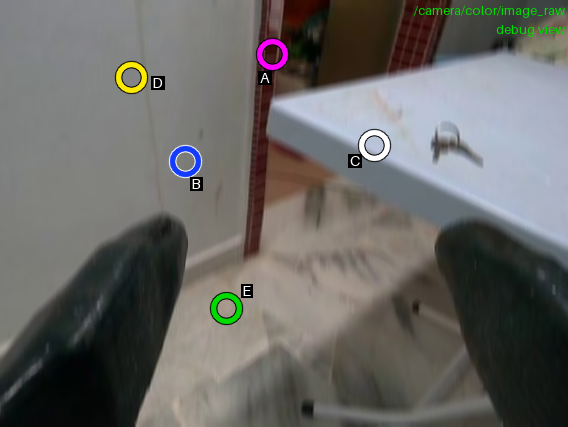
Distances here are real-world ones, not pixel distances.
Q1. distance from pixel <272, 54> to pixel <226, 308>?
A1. 70.5 centimeters

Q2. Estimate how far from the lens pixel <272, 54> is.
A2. 100.7 centimeters

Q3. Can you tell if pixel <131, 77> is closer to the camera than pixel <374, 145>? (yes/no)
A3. no

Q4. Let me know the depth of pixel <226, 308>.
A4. 114.6 centimeters

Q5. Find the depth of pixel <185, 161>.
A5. 100.3 centimeters

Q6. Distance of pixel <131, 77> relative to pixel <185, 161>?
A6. 25.1 centimeters

